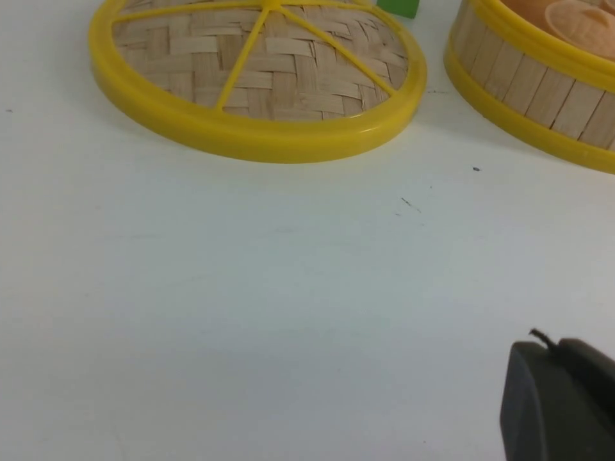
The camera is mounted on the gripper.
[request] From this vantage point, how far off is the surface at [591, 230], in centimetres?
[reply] 33.5 centimetres
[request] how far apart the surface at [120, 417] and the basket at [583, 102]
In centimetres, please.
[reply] 31.3 centimetres
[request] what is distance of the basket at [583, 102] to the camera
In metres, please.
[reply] 0.355 metres
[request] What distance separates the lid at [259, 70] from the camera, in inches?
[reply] 13.6 inches
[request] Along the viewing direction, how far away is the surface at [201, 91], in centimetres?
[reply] 33.1 centimetres
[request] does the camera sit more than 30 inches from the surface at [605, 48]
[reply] nope
